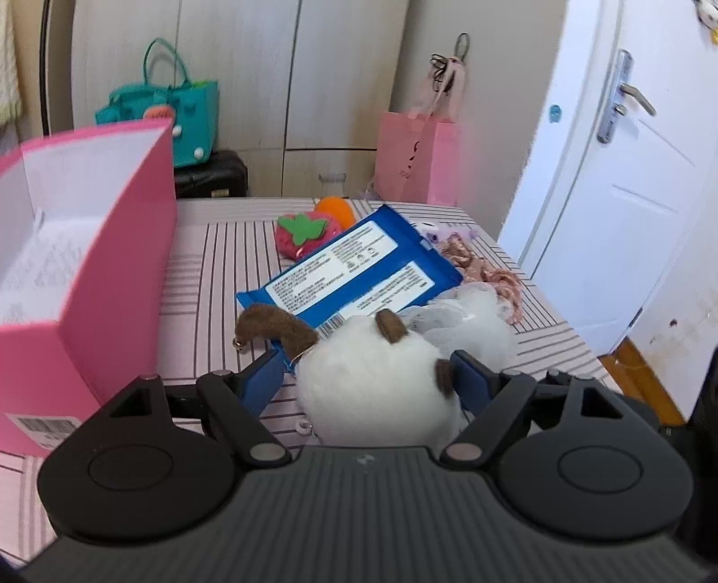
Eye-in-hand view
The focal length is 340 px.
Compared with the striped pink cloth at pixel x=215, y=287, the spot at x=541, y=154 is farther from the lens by 28 cm.
